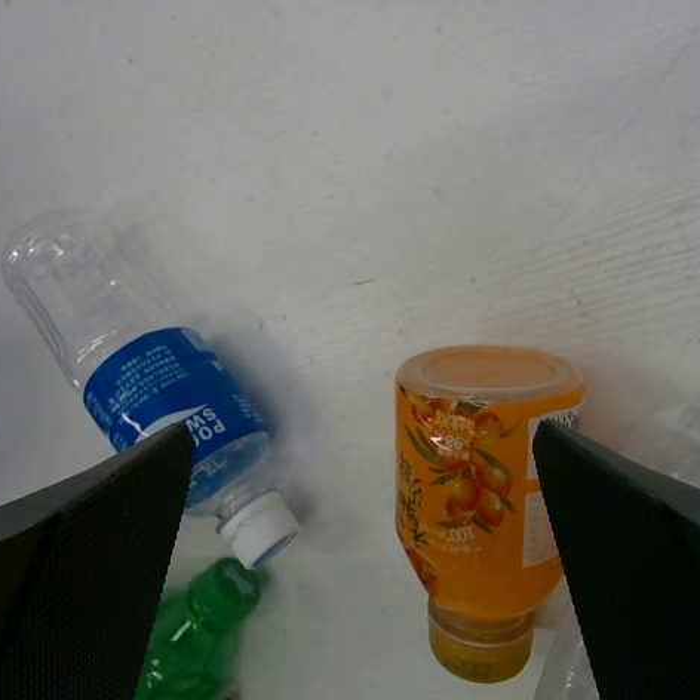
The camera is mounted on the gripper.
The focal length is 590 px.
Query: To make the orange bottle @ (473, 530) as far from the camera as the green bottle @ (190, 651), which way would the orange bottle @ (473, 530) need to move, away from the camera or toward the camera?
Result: away from the camera
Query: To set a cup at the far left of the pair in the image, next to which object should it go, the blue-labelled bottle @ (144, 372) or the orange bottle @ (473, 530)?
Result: the blue-labelled bottle
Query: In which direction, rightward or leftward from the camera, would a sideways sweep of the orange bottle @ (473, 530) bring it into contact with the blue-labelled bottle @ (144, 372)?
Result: leftward
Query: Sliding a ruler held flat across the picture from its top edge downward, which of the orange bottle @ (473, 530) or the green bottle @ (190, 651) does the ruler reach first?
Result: the orange bottle
